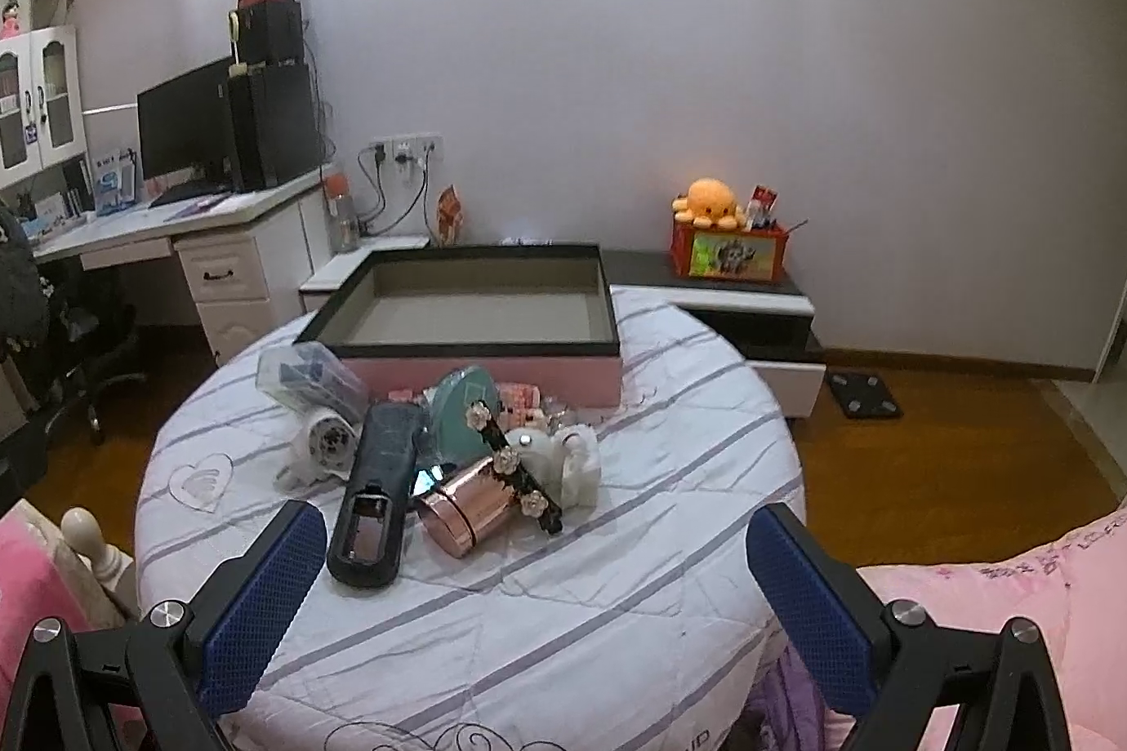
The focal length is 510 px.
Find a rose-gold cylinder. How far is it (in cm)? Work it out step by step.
Location: (467, 507)
Opposite edges: (449, 478), (487, 536)
Apparent span = √((487 - 449)² + (536 - 478)²) = 69 px
True span ≈ 4.2 cm
Depth = focal length × true span / apparent span = 510 × 4.2 / 69 = 31.0 cm
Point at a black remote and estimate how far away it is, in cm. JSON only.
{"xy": [371, 518], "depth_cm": 29.4}
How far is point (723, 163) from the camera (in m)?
1.404
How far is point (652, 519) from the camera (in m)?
0.306
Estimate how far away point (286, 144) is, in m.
1.278
